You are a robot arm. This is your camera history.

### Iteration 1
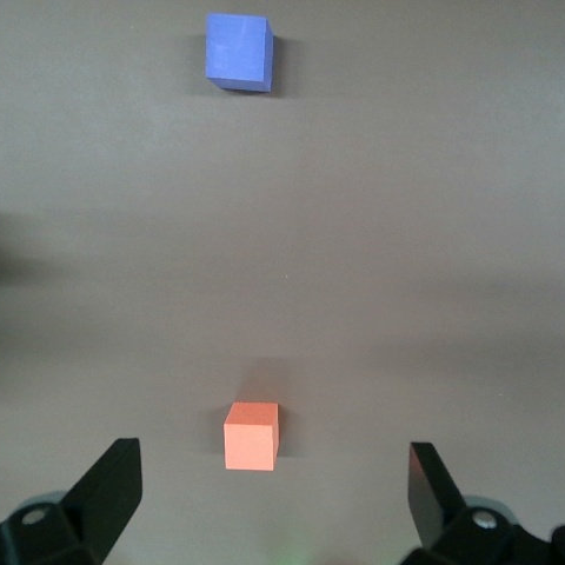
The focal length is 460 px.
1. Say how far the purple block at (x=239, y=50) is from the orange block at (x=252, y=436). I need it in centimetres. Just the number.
43.9

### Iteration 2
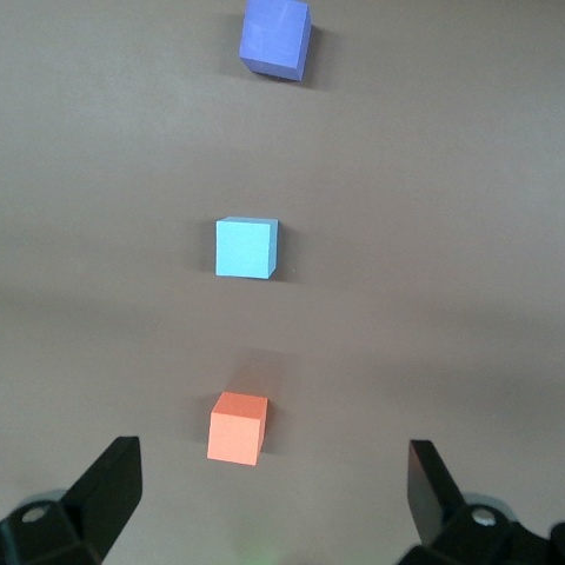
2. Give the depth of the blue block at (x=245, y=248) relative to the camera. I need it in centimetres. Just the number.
49.3
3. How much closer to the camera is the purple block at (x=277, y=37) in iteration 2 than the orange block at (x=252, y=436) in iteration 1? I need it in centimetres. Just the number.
11.7
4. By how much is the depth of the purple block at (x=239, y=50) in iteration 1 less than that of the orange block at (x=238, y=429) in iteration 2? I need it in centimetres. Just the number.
9.7
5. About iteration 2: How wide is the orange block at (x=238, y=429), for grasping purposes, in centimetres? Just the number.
6.6
